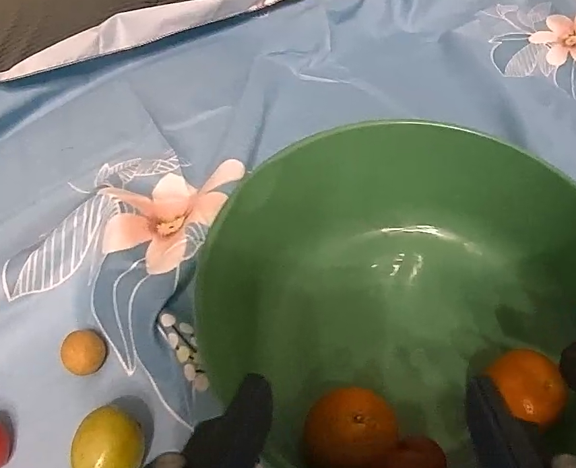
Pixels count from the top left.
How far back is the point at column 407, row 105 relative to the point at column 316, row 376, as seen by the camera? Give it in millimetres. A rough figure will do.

The point at column 407, row 105 is 179 mm farther back.

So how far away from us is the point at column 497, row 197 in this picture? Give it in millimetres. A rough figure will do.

The camera is 223 mm from the point at column 497, row 197.

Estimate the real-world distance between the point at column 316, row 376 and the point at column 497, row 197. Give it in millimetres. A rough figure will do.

That's roughly 148 mm.

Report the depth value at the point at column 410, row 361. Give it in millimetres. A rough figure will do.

Its depth is about 203 mm.

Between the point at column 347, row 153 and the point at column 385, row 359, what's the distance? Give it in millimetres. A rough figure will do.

About 112 mm apart.

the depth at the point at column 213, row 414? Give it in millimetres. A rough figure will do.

I'd estimate 167 mm.

